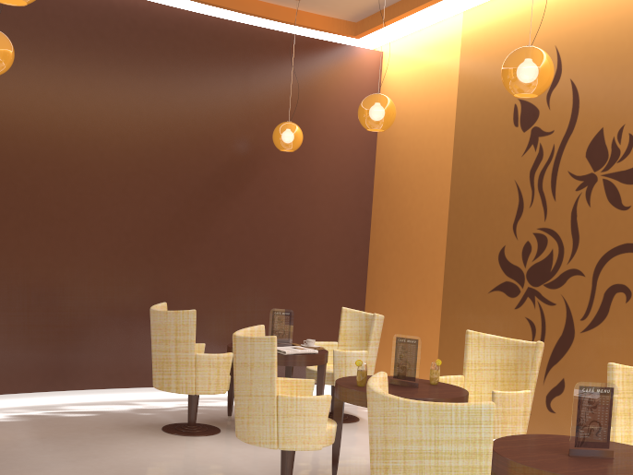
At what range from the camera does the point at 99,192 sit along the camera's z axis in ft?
25.0

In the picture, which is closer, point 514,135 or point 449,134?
point 514,135

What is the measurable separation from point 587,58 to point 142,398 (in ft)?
16.4

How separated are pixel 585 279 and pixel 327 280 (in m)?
3.42

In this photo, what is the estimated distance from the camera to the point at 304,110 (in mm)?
8740

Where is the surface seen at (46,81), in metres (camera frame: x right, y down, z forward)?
(-2.38, -1.37, 7.29)

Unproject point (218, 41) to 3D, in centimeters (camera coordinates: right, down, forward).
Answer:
(-98, -196, 828)

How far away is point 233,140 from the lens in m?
8.37

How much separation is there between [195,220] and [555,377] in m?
3.81

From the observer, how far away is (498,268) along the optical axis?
696cm

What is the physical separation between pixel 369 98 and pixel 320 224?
8.86 ft

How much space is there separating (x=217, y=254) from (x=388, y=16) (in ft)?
9.54

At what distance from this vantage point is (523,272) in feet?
21.9

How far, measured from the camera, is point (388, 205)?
879cm

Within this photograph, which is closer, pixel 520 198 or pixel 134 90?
pixel 520 198

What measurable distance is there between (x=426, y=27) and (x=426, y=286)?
2.62 m

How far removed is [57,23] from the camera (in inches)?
289

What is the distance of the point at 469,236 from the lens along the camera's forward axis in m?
7.39

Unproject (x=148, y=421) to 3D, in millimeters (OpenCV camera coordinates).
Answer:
(-1427, 1556, 6874)

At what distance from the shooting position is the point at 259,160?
8.51 m

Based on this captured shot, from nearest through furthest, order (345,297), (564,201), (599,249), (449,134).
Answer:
(599,249), (564,201), (449,134), (345,297)

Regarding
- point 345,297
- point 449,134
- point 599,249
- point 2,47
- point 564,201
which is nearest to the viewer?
point 2,47

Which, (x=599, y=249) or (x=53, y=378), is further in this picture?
(x=53, y=378)
